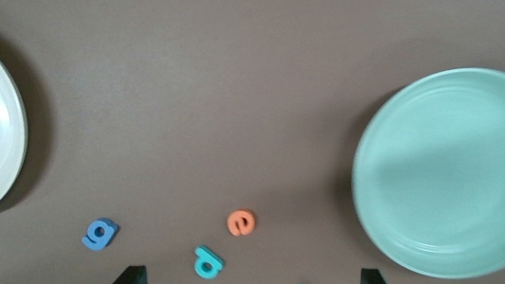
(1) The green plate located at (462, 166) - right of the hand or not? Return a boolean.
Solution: true
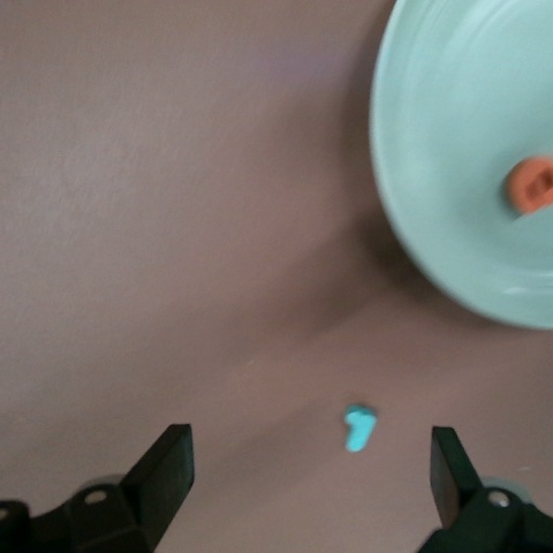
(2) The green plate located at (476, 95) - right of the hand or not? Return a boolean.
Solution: true
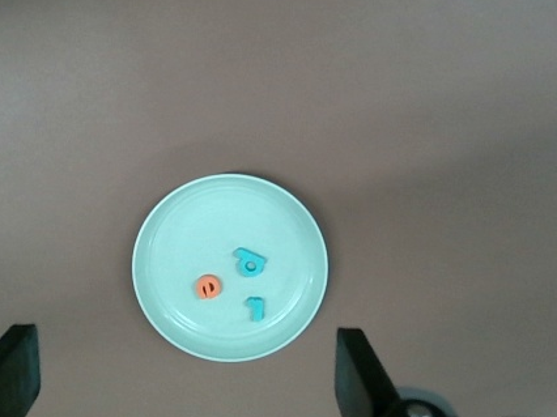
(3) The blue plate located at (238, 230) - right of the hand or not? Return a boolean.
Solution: true
